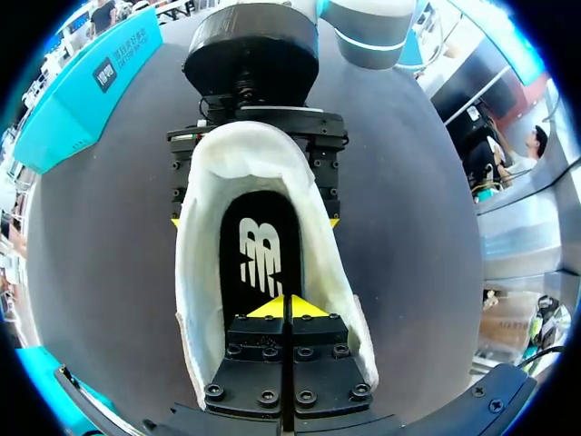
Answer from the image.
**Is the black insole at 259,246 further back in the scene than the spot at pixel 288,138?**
yes

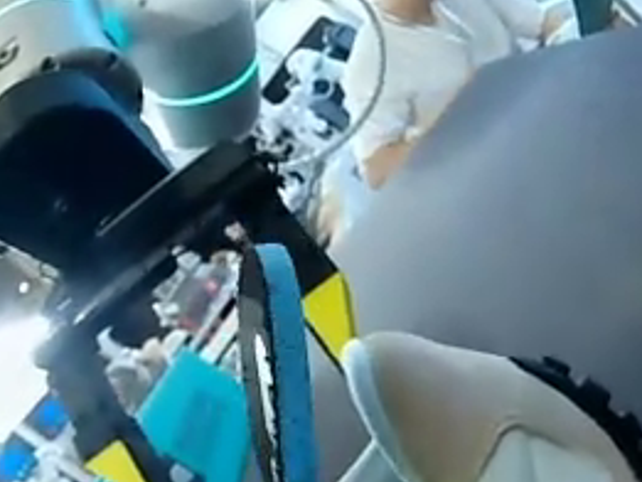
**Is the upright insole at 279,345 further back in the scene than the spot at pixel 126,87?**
no

